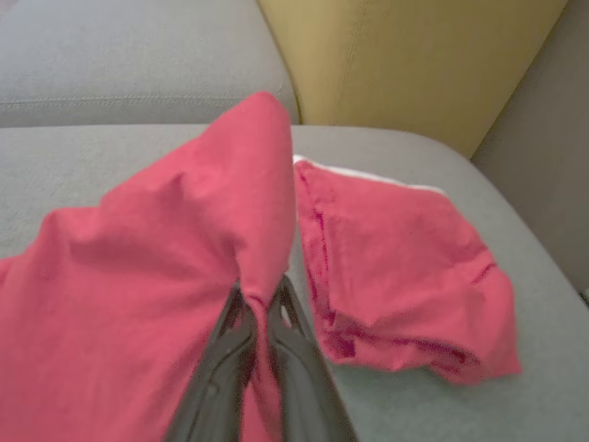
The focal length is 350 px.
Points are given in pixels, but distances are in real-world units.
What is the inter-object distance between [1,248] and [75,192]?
0.079 meters

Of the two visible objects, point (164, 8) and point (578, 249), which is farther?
point (164, 8)

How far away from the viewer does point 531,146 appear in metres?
0.563

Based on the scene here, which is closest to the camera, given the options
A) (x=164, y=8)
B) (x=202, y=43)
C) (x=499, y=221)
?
(x=499, y=221)

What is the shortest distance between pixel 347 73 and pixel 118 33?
16.86 inches

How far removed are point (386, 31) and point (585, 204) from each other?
1.138 ft

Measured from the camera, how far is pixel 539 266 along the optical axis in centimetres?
33.2

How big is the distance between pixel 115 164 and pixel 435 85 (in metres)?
0.433

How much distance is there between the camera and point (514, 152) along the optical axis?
1.940ft

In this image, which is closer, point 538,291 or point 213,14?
point 538,291

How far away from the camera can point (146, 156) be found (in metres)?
0.358

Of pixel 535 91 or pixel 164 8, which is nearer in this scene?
pixel 535 91

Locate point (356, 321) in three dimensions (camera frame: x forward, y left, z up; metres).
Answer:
(0.201, -0.036, -0.059)

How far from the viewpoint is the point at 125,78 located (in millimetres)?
526

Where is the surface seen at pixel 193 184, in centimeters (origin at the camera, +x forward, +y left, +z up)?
(13.0, 3.8, 1.4)

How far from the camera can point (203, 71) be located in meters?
0.581

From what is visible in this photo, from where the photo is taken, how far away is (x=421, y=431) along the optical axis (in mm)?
207

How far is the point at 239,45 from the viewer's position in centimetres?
69.4

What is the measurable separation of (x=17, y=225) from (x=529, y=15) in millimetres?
628

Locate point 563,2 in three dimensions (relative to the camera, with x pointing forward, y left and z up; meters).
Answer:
(0.485, -0.339, 0.276)

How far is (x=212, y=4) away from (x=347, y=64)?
52.3cm

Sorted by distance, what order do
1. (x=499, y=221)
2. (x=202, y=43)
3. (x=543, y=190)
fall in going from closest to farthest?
(x=499, y=221) → (x=543, y=190) → (x=202, y=43)

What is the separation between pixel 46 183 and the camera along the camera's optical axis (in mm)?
302
